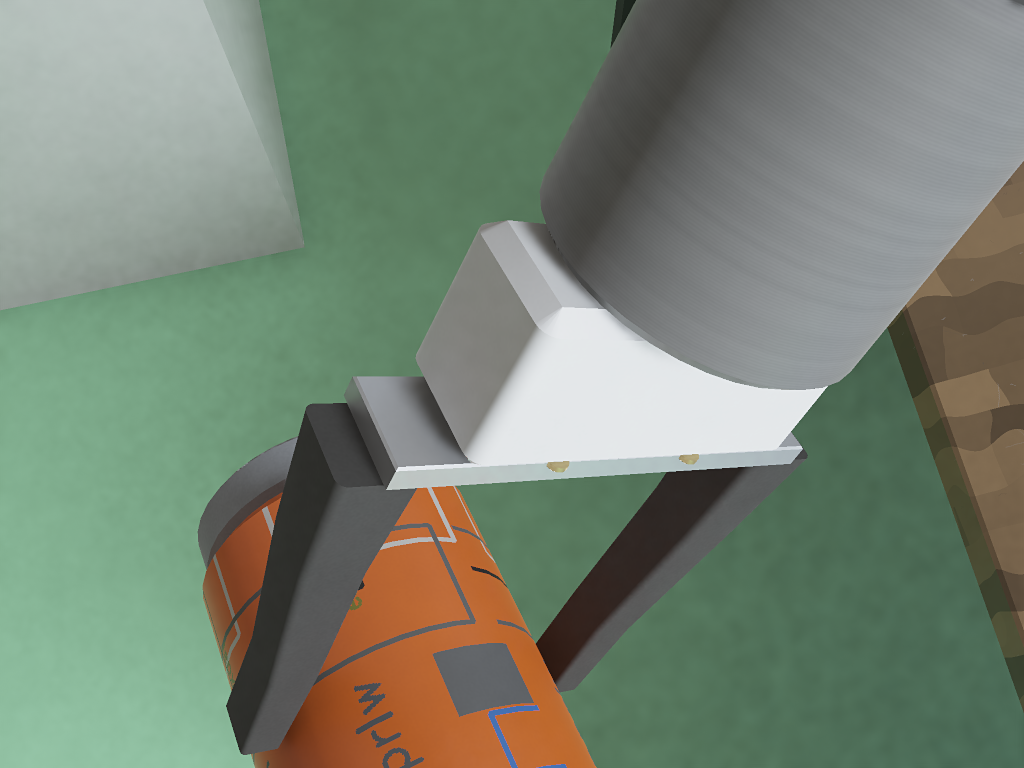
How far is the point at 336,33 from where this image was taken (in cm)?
164.8

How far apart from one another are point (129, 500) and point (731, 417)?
1.322 meters

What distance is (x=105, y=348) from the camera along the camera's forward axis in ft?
4.917

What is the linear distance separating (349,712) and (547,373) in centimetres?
11.5

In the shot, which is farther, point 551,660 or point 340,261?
point 340,261

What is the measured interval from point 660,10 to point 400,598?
160 millimetres

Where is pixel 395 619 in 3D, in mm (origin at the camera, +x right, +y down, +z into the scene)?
(-28, 56, 276)

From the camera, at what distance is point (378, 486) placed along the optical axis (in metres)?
0.202

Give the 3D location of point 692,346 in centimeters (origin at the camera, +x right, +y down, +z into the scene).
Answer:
(2.9, -0.6, 18.3)

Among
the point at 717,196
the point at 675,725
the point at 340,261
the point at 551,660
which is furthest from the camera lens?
the point at 340,261

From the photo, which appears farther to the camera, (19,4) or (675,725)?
(675,725)

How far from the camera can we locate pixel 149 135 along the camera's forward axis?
1.220m

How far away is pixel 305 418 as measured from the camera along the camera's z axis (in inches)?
8.19

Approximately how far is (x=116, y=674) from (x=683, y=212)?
4.416 ft

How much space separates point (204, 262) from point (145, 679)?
0.533 metres

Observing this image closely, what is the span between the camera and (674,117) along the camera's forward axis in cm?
17.0

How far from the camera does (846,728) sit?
4.407 feet

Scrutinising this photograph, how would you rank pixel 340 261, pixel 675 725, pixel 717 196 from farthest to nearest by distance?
pixel 340 261 → pixel 675 725 → pixel 717 196

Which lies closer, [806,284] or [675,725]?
[806,284]

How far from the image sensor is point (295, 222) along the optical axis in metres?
1.478

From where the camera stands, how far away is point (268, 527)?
296 millimetres

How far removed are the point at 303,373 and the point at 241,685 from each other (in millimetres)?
1245

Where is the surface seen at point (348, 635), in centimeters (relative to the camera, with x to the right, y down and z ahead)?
(-3.9, 6.0, 27.4)
